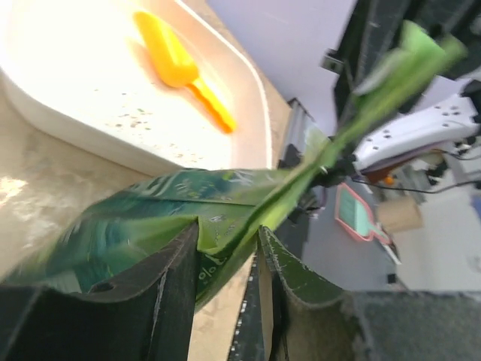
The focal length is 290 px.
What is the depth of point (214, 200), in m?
0.177
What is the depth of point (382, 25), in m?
0.168
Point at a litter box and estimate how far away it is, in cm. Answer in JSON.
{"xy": [80, 79], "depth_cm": 36.0}
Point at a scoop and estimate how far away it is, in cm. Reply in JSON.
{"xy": [176, 68], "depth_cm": 42.8}
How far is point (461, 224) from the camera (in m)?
2.458
